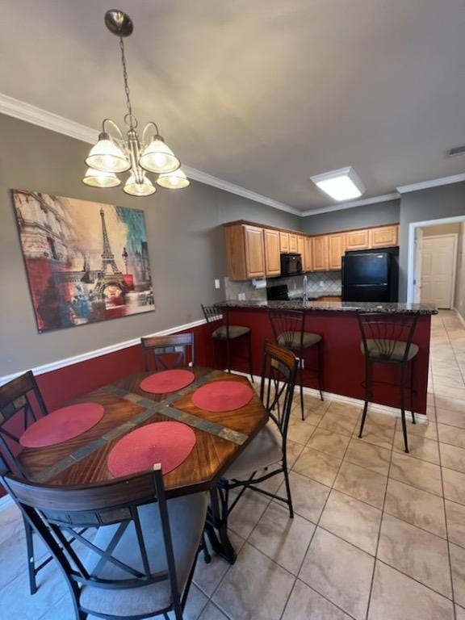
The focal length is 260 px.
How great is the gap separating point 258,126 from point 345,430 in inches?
108

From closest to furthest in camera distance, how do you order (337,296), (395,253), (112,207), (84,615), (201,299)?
(84,615), (112,207), (201,299), (395,253), (337,296)

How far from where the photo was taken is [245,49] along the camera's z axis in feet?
4.74

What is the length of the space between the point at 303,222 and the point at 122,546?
594cm

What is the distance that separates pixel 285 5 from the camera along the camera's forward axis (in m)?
1.21

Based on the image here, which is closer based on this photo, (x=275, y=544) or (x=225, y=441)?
(x=225, y=441)

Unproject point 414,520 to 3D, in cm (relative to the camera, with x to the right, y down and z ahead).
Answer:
(104, 120, 148)

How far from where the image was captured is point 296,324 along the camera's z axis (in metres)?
2.86

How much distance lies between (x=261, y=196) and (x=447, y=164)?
2.50m

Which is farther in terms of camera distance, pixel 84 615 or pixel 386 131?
pixel 386 131

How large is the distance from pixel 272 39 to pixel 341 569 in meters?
2.74

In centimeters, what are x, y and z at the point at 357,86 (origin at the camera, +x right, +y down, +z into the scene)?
(87, -155, 180)

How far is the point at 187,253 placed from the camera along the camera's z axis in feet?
10.1

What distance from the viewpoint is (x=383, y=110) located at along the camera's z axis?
2100mm

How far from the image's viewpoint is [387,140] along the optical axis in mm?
2609

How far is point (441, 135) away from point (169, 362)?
3616 millimetres

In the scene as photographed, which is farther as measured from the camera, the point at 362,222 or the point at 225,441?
the point at 362,222

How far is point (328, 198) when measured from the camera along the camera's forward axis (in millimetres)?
4699

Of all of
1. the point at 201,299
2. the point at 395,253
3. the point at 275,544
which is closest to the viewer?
the point at 275,544

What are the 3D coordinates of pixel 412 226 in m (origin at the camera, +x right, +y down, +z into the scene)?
(2.98, -1.38, 4.29)

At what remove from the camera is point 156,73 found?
1567 mm

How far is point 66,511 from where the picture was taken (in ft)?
2.35

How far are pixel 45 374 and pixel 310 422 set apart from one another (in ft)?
7.43
